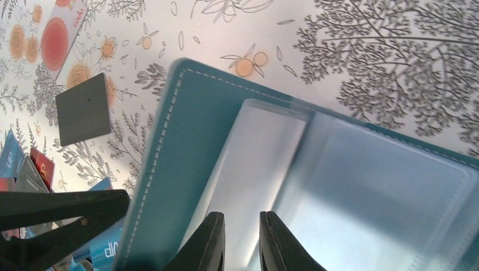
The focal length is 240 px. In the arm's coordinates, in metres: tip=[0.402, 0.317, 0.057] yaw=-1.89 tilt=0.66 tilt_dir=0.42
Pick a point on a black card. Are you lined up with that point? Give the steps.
Black card: pixel (82, 103)
Going straight down, the gripper lands at: (278, 203)
Error right in the image ≈ -0.194 m
Error up in the image ≈ 0.071 m
Image right, in the arm's axes = (cos(yaw), sin(yaw)) = (cos(-1.89), sin(-1.89)) = (-0.314, -0.949)
Image up, in the arm's axes = (-sin(yaw), cos(yaw)) = (0.949, -0.314)
Move = error right × image right + error up × image up = -0.194 × (-0.314, -0.949) + 0.071 × (0.949, -0.314) = (0.128, 0.162) m
Goal = tip + move = (0.402, 0.317) + (0.128, 0.162) = (0.530, 0.479) m
Distance to move = √(0.128² + 0.162²) = 0.206 m
Lined up (within 0.02 m)? 0.206 ≥ 0.02, so no
